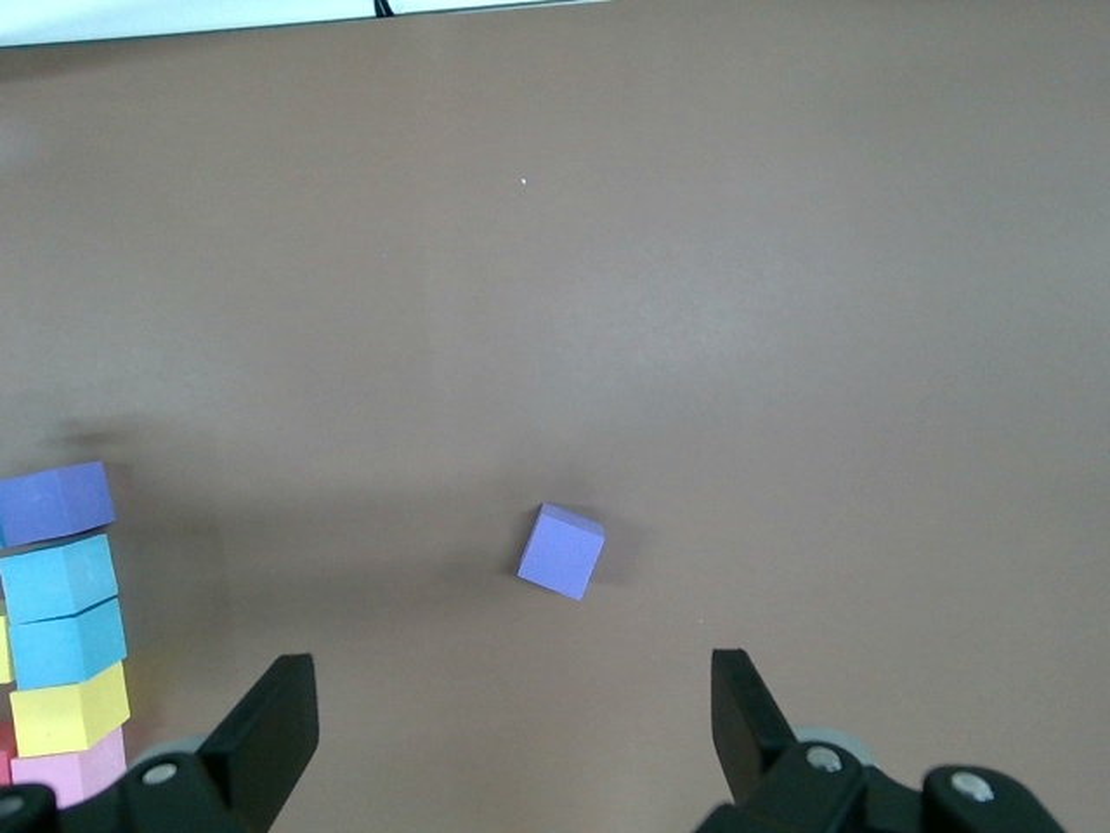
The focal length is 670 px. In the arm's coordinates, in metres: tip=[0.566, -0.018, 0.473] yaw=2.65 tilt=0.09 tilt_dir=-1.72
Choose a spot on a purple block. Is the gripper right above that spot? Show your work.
Purple block: pixel (564, 545)
Going straight down, the gripper lands at: (559, 467)
Gap right in the image ≈ 0.005 m
Gap up in the image ≈ -0.063 m
Image right, in the arm's axes = (cos(yaw), sin(yaw)) = (cos(2.65), sin(2.65)) = (-0.882, 0.472)
Image up, in the arm's axes = (-sin(yaw), cos(yaw)) = (-0.472, -0.882)
Move = gap right * image right + gap up * image up = 0.005 * (-0.882, 0.472) + (-0.063) * (-0.472, -0.882) = (0.025, 0.058) m
Target = tip + move = (0.566, -0.018) + (0.025, 0.058) = (0.591, 0.040) m
Distance to move = sqrt(0.025^2 + 0.058^2) = 0.063 m
Lined up (within 0.02 m)? 0.063 >= 0.02, so no
